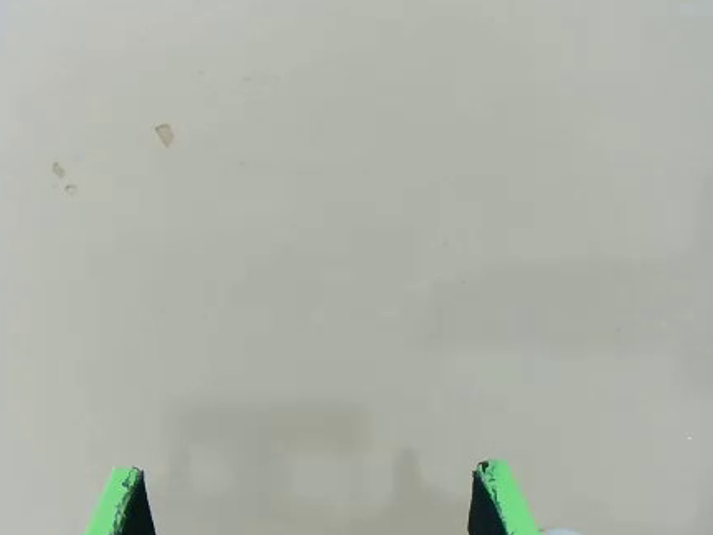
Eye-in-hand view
Query: How far off is the surface at (263, 160) from whoever took this picture?
Result: about 0.267 m
Query: How far off is the surface at (528, 453) from whoever took this picture?
Result: about 0.237 m
Query: How far off is the surface at (454, 372) from whoever took this picture?
Result: about 0.245 m
Query: How far off is the surface at (520, 220) from whoever took this picture?
Result: about 0.255 m
Query: How far off is the surface at (542, 435) from whoever took this picture?
Result: about 0.238 m
Query: How far off is the surface at (354, 339) from whoever took this picture?
Result: about 0.250 m
